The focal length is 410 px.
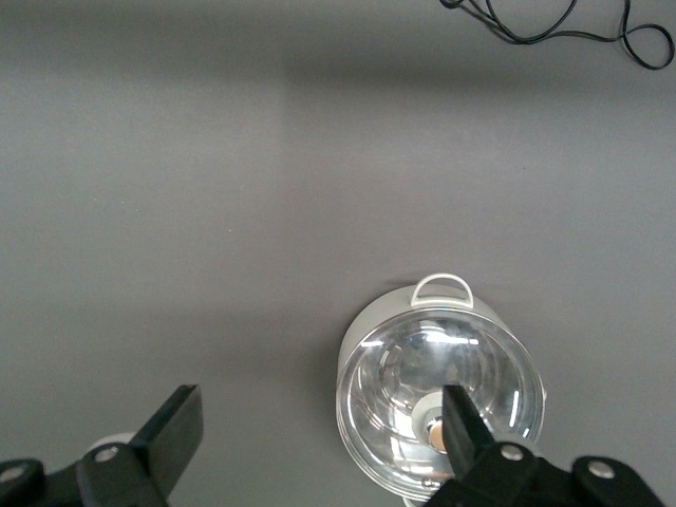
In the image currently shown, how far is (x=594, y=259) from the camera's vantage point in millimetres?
573

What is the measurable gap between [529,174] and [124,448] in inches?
22.75

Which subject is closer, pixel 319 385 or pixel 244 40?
pixel 244 40

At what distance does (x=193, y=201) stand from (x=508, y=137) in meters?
0.450

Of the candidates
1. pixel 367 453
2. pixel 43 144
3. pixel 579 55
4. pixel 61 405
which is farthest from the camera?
pixel 61 405

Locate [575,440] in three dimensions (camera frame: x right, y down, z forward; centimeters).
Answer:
(35.2, 28.0, 60.9)

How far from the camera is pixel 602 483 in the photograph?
0.091 meters

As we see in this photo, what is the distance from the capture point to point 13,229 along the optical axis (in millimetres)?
605

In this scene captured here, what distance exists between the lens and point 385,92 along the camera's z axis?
557 mm

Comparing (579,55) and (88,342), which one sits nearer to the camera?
(579,55)

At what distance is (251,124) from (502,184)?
0.358 metres

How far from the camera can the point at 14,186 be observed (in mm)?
596

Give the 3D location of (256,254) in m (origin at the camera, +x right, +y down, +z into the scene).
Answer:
(-0.123, -0.002, 0.593)

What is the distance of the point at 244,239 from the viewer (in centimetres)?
59.1

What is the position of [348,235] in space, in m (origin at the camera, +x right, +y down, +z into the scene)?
(0.010, -0.029, 0.584)

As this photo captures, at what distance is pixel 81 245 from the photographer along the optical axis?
60.3 cm

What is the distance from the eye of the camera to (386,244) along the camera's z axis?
1.912 ft

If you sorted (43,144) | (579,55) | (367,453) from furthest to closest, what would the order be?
(43,144) → (579,55) → (367,453)

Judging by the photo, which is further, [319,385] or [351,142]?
[319,385]

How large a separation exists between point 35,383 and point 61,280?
17.6cm

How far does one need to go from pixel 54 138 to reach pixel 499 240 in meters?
0.654

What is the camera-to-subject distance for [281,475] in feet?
2.095

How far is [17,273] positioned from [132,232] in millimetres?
194
